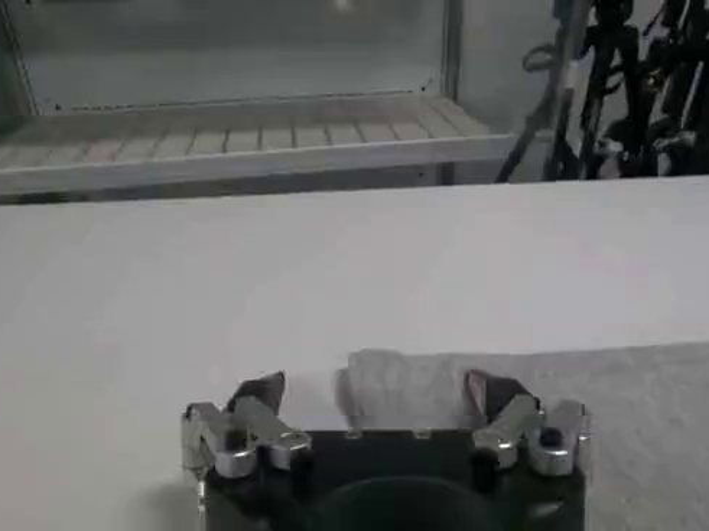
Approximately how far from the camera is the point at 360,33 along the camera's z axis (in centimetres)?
104.6

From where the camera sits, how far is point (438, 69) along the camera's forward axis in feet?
3.61

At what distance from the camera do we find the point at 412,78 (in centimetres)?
109.3

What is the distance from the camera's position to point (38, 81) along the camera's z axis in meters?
0.98

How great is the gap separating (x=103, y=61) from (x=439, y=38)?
72.2cm

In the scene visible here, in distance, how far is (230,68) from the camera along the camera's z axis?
3.386ft

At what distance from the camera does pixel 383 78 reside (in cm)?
109.2

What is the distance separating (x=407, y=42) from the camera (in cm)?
106.8

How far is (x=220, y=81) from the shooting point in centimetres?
104.2

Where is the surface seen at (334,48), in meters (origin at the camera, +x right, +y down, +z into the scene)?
(-0.045, -0.478, 1.052)

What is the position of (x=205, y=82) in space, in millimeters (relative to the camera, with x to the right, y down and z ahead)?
(-321, -394, 1026)

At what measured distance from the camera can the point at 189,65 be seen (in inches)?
40.17

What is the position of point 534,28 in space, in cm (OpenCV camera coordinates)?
(27.7, -36.5, 73.5)
